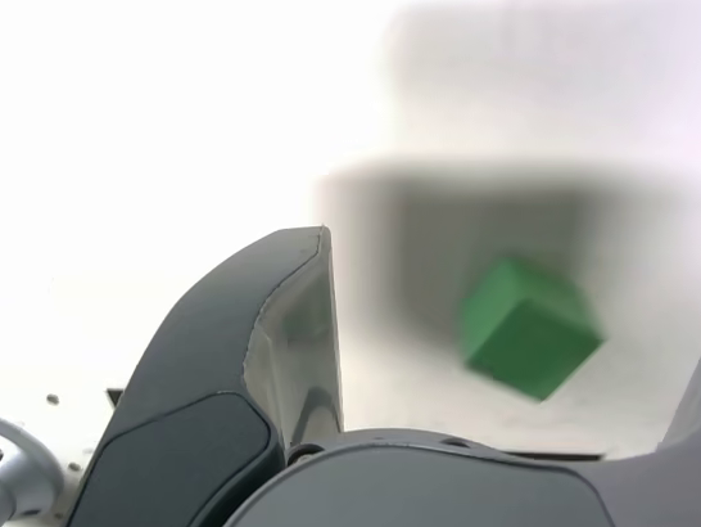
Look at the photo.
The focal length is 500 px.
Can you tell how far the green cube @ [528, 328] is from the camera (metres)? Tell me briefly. It's roughly 0.196 metres from the lens.
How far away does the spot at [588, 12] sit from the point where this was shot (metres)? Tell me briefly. 0.177 metres or so.
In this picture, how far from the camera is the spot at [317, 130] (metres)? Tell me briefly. It's roughly 0.205 metres from the lens.
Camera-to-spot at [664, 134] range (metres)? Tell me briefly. It's roughly 0.194 metres from the lens.
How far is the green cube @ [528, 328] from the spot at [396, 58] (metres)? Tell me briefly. Estimated: 0.114 metres.
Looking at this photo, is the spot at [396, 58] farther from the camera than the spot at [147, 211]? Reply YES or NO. NO
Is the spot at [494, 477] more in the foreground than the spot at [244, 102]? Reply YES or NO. YES
